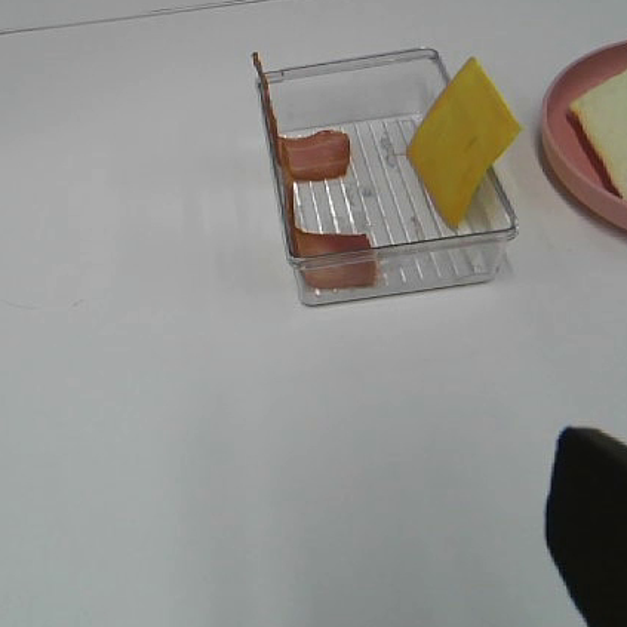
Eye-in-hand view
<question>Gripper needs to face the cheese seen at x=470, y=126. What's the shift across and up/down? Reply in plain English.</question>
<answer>You'd go 142 mm to the right and 4 mm up.</answer>
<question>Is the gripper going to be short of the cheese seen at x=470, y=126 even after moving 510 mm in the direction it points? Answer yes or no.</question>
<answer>no</answer>
